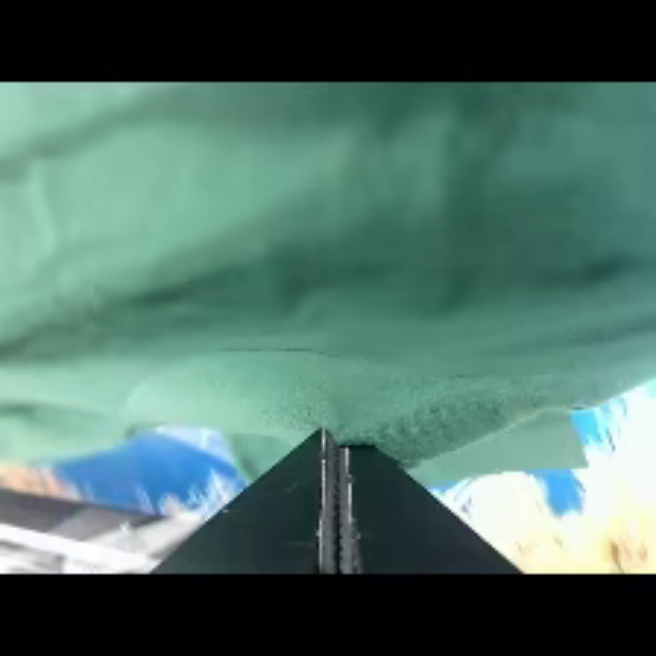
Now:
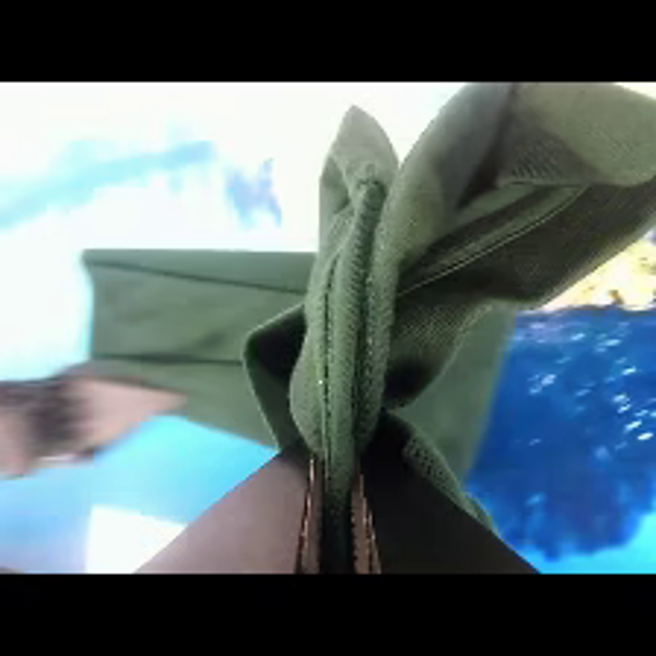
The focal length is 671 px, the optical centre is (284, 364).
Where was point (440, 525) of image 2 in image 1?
on the gripper
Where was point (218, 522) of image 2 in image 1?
on the gripper
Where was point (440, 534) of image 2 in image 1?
on the gripper
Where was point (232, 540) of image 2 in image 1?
on the gripper
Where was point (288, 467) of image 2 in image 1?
on the gripper
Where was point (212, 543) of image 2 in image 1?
on the gripper
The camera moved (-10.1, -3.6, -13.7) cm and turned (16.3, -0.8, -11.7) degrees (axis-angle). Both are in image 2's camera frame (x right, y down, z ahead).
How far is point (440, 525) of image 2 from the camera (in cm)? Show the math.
Match in image 1: it moves with the camera, so can't triangulate
Estimated depth ≈ 11.7 cm
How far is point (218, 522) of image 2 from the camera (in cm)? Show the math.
Match in image 1: it moves with the camera, so can't triangulate
Estimated depth ≈ 12.1 cm
